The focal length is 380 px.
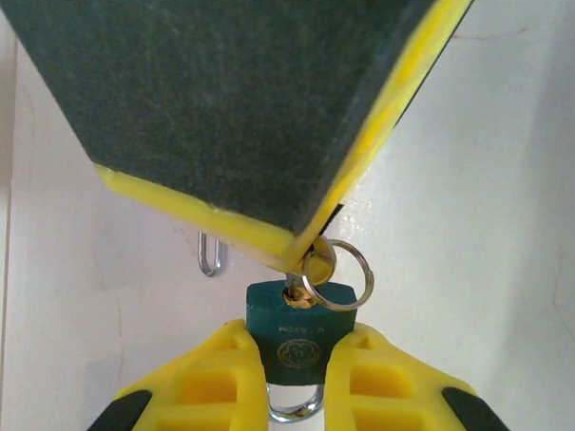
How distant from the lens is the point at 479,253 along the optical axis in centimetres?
13.6

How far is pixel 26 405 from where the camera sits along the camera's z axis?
44.1 cm

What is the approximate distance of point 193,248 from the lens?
239 mm

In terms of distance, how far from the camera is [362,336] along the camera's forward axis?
0.083m

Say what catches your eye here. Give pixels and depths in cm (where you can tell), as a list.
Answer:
- worktop (479, 271): 13.6 cm
- padlock (210, 254): 22.8 cm
- key (298, 320): 7.9 cm
- ring (370, 275)

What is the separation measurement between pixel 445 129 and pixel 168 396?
13.0 cm

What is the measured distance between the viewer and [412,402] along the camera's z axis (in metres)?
0.060

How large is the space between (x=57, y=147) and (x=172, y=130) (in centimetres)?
39.8

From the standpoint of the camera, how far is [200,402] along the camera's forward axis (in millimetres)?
67

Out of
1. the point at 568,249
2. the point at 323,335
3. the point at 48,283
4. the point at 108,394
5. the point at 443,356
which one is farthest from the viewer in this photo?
the point at 48,283

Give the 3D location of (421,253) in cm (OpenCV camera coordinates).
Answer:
(5.4, 1.5, 14.9)

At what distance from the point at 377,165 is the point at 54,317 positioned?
37.7 cm

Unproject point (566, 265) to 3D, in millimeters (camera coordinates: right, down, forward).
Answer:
(91, 16, 120)

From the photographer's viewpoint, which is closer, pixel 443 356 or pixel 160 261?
pixel 443 356

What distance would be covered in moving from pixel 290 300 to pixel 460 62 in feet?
0.377

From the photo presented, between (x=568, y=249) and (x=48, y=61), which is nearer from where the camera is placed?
(x=48, y=61)

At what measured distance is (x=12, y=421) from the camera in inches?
18.46

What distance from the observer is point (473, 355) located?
0.452ft
